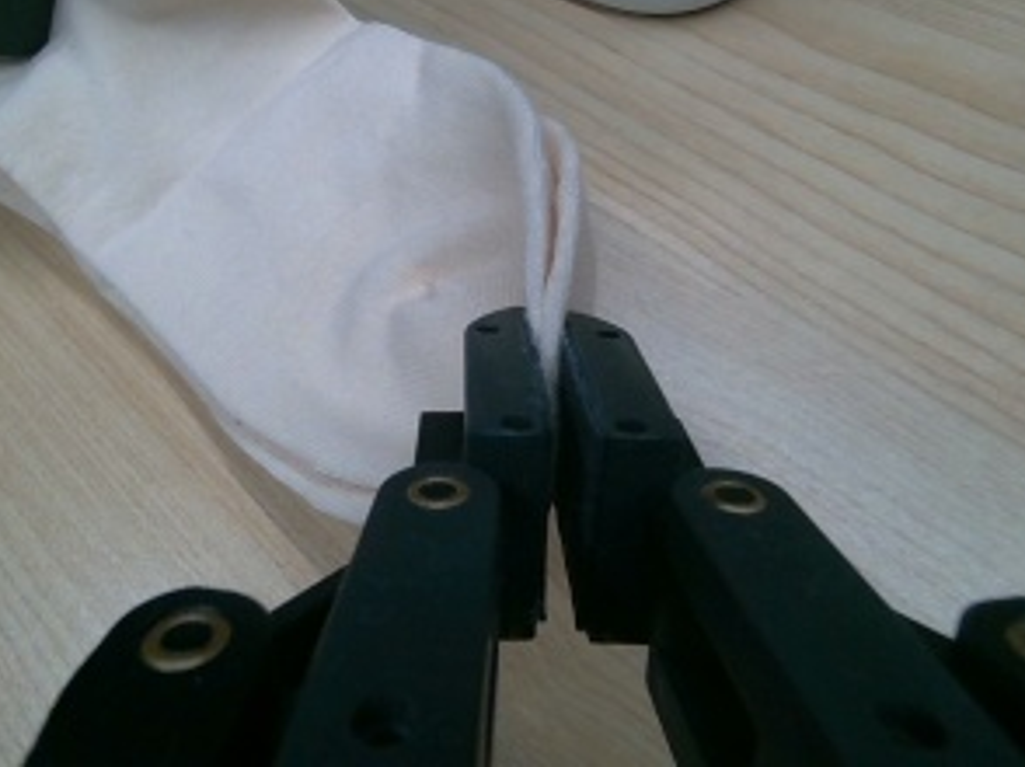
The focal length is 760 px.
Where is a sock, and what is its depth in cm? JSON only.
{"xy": [298, 179], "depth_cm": 15.4}
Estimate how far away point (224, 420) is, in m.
0.128
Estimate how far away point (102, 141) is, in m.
0.164
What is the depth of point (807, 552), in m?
0.062
